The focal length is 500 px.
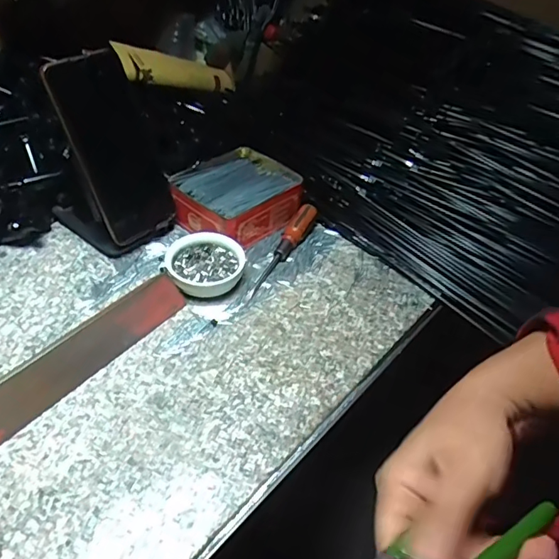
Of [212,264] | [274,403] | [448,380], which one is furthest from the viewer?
[448,380]

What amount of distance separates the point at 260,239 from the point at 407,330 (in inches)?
7.29

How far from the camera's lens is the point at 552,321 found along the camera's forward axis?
0.33 metres

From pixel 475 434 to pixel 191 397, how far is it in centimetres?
20.8

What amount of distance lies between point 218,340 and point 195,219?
14.7cm

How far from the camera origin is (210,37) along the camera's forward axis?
2.511 ft

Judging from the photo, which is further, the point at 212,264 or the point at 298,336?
the point at 212,264

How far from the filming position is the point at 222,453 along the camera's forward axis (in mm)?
353

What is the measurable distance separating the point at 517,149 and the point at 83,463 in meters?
0.53

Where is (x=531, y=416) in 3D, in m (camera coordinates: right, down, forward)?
(0.157, 0.085, 0.311)

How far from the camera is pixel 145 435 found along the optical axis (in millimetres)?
359

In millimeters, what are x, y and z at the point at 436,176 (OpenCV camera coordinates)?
(180, -119, 573)

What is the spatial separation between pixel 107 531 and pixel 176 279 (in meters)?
0.21

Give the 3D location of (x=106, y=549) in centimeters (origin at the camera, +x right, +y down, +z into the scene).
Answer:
(-10.5, 16.3, 30.1)

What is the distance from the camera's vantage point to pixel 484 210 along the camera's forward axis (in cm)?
53.8

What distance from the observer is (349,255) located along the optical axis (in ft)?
1.75

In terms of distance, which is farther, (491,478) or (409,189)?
(409,189)

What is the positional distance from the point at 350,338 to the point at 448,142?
0.28 m

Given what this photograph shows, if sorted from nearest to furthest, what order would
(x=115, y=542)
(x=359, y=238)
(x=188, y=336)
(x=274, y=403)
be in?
1. (x=115, y=542)
2. (x=274, y=403)
3. (x=188, y=336)
4. (x=359, y=238)

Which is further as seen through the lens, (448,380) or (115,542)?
(448,380)

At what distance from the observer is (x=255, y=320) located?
1.485 ft

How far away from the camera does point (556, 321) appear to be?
1.071 feet

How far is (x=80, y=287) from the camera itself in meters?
0.47
